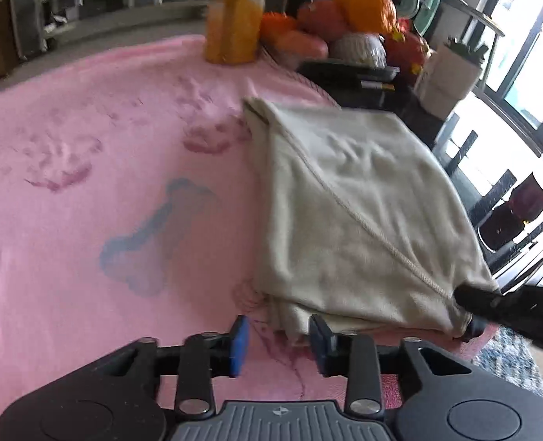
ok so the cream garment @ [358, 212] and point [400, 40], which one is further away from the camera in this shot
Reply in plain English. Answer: Comparing the cream garment @ [358, 212] with point [400, 40], the object at greater depth is point [400, 40].
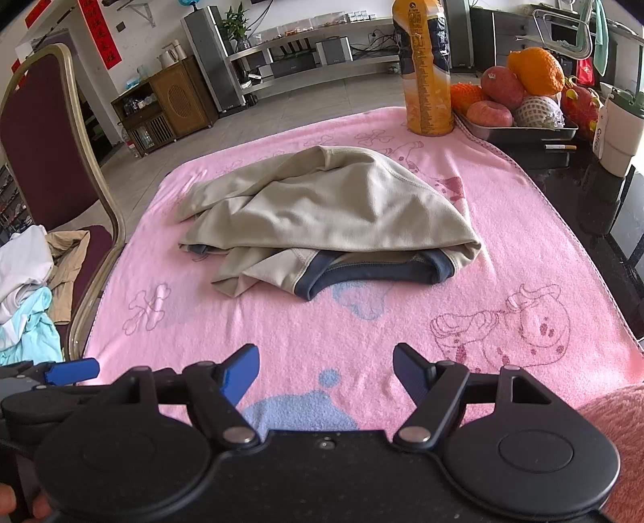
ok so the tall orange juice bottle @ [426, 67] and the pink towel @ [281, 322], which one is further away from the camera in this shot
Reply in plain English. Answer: Comparing the tall orange juice bottle @ [426, 67] with the pink towel @ [281, 322], the object at greater depth is the tall orange juice bottle.
